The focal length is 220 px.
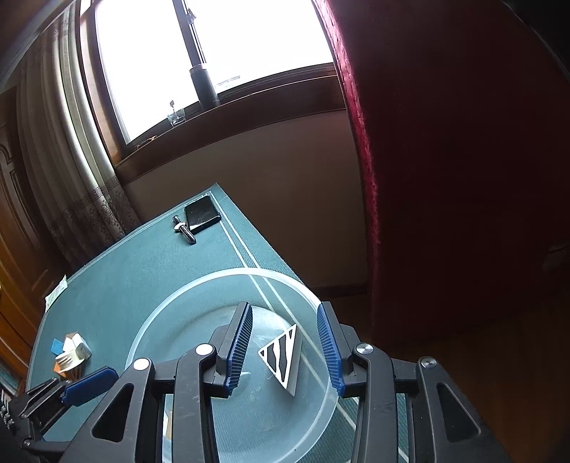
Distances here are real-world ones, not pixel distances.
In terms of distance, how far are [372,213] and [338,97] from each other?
363 millimetres

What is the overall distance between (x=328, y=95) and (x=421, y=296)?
0.629 meters

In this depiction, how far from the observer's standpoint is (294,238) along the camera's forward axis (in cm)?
85.6

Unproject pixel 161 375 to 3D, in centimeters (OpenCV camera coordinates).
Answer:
(-4.8, 4.7, 6.4)

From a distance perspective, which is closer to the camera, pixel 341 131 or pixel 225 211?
pixel 225 211

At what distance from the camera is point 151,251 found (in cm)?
42.4

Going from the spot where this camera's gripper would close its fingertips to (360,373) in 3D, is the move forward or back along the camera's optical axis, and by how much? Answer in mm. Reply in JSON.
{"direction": "back", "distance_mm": 60}

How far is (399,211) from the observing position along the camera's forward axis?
412 mm

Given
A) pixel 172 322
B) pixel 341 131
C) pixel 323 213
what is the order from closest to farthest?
pixel 172 322 → pixel 341 131 → pixel 323 213

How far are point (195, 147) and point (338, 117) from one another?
1.622ft

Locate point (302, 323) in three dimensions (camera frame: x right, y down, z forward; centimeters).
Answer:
(1.6, 7.2, 21.1)

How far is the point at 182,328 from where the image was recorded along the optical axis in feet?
0.786

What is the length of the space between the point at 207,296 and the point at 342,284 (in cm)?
80.3

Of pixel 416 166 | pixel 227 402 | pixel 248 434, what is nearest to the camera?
pixel 248 434

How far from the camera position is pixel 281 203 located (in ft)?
2.514

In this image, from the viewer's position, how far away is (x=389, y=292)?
21.70 inches

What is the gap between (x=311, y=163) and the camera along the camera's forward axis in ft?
2.161

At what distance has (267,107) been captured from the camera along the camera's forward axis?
0.561m

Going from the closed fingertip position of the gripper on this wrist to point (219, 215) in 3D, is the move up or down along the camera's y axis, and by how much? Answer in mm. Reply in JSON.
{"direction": "up", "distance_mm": 111}

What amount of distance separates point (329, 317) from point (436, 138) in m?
0.387

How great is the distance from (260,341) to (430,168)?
1.325 feet

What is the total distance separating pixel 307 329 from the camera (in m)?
0.202

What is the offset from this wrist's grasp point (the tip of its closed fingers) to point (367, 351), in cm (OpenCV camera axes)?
(3.1, 0.3, -5.4)

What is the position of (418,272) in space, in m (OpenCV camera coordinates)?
(0.327, 0.055, 0.472)

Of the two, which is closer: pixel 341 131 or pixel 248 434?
pixel 248 434

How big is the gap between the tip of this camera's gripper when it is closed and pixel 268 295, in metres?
0.125

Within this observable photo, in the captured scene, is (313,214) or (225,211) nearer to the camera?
(225,211)
